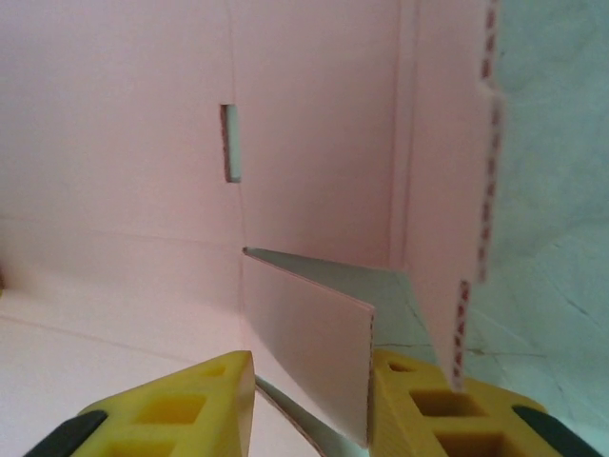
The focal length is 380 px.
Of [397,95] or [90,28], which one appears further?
[90,28]

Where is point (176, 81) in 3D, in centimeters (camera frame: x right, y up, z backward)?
(-3.3, 4.0, -10.0)

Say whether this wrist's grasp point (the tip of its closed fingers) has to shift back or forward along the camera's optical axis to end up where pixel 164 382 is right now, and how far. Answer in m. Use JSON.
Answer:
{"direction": "back", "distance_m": 0.019}

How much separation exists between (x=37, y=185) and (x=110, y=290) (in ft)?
0.146

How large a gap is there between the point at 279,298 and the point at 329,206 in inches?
1.08

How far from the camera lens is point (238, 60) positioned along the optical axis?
0.304 feet

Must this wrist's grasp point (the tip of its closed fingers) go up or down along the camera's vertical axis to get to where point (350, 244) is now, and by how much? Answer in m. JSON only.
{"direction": "up", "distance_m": 0.031}

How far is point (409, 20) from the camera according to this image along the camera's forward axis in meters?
0.077

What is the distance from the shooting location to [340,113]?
8.7 centimetres

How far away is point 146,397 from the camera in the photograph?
69 millimetres

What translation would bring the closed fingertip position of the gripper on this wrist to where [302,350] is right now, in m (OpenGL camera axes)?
(-0.001, 0.004, -0.003)

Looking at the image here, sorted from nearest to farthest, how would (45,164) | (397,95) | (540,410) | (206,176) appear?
(540,410) → (397,95) → (206,176) → (45,164)

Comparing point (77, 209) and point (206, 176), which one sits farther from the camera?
point (77, 209)

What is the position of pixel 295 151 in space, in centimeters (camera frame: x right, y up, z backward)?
(-0.1, 1.9, -9.3)

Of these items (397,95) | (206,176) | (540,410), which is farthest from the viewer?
(206,176)

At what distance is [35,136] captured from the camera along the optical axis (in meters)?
0.123

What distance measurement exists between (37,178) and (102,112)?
39 millimetres

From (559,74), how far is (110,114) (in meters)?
0.113

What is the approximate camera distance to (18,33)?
11.4 cm

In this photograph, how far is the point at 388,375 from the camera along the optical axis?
0.245 ft

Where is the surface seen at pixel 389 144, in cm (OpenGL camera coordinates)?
(2.0, 1.9, -8.4)

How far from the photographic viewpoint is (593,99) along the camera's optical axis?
71mm

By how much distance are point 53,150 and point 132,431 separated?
0.332 ft

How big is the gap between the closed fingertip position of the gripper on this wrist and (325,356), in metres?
0.008

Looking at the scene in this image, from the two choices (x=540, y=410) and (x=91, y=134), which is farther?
(x=91, y=134)

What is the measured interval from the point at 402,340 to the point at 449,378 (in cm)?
2.5

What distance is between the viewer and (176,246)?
114 millimetres
